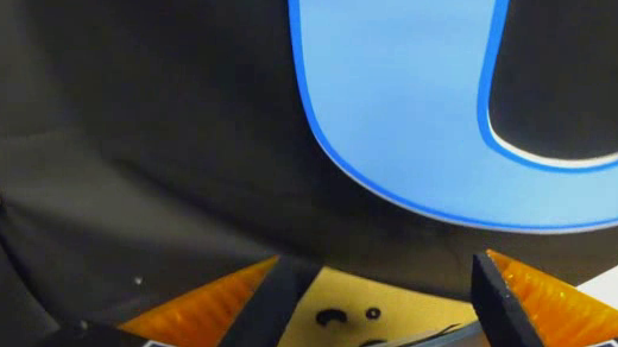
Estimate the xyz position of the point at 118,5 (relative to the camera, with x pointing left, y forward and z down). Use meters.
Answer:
(0.128, 0.199, -0.110)

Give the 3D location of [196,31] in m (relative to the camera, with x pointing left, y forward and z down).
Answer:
(0.065, 0.191, -0.084)

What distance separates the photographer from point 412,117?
17.4 cm

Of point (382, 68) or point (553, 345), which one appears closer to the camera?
point (553, 345)

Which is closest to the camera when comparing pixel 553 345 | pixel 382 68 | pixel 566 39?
pixel 553 345

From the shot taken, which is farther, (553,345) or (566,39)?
(566,39)

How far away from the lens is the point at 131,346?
3.45 inches

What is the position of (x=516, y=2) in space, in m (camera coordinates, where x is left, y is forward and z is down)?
(-0.080, 0.118, -0.074)

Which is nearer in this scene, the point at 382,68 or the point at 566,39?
the point at 566,39

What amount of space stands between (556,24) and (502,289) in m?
0.121

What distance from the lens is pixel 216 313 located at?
0.121m

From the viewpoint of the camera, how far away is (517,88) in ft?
0.473

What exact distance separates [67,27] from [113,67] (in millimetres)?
63

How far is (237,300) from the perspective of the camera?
13.0cm

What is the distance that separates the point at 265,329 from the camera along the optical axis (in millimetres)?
132

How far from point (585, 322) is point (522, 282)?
0.036 meters

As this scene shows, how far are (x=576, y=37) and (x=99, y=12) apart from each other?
279 millimetres

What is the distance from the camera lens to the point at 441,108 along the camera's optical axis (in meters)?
0.166

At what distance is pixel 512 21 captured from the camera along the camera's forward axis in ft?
0.409

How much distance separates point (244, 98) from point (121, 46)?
101 mm

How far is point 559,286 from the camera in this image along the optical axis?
112 mm

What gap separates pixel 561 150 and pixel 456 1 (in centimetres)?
9.7

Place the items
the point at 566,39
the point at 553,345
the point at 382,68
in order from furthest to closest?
1. the point at 382,68
2. the point at 566,39
3. the point at 553,345
